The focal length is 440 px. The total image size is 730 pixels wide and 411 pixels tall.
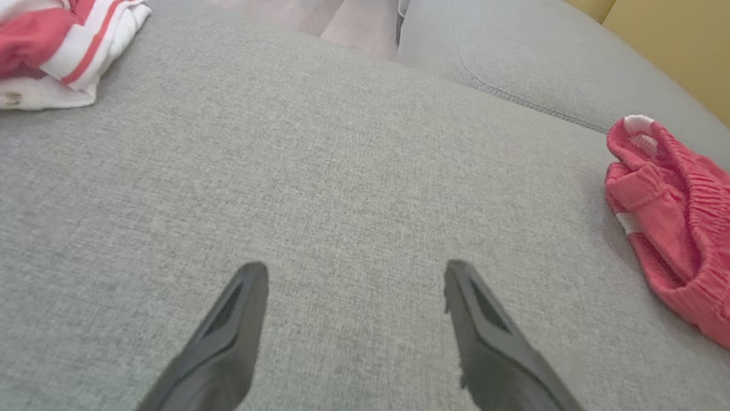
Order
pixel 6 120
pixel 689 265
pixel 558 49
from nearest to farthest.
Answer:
pixel 6 120 < pixel 689 265 < pixel 558 49

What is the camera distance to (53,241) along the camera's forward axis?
145 millimetres

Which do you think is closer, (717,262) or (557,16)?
(717,262)

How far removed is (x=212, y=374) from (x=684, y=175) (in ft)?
0.82

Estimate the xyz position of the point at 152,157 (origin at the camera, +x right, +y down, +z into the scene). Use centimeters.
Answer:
(-9.1, -2.0, 18.9)

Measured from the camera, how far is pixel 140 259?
0.15 meters

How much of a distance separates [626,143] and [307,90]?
0.20 metres

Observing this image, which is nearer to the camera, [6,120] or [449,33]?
[6,120]

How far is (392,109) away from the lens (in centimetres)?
29.4

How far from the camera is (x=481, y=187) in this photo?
244 millimetres

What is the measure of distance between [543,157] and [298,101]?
0.546 feet

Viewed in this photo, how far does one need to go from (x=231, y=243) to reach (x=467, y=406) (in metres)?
0.10

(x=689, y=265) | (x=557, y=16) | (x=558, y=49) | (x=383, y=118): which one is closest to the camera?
(x=689, y=265)

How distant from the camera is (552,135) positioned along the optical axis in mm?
352

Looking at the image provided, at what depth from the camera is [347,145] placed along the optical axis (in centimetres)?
24.0

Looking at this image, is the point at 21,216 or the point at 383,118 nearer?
the point at 21,216

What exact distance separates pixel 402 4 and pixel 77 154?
1764mm

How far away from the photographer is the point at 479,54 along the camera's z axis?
660 mm

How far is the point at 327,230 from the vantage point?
18.5 cm

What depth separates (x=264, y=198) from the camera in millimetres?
189

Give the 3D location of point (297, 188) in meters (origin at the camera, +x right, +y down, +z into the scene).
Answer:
(-0.030, -0.007, 0.200)

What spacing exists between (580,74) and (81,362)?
28.14 inches

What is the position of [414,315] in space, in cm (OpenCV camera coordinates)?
(1.9, 4.2, 16.5)
